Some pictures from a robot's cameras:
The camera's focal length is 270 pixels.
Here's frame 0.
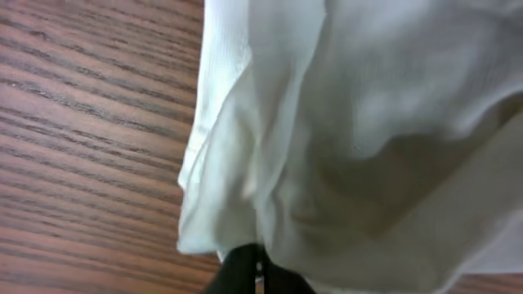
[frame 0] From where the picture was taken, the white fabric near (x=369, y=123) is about 0.09 meters away.
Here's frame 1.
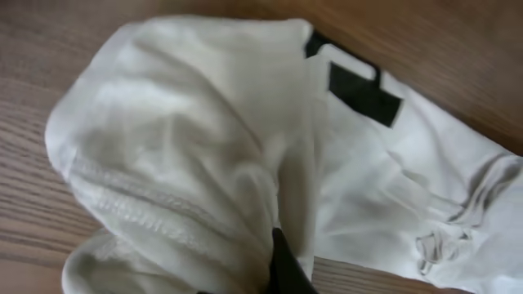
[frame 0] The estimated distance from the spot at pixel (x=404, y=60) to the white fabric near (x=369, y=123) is 0.02 meters.
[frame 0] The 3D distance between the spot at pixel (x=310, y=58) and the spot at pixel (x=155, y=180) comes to 0.07 meters.
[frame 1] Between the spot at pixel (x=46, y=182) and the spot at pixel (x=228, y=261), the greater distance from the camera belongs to the spot at pixel (x=46, y=182).
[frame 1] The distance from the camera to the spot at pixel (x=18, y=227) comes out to 0.18 meters.
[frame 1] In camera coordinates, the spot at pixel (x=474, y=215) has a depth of 0.26 meters.
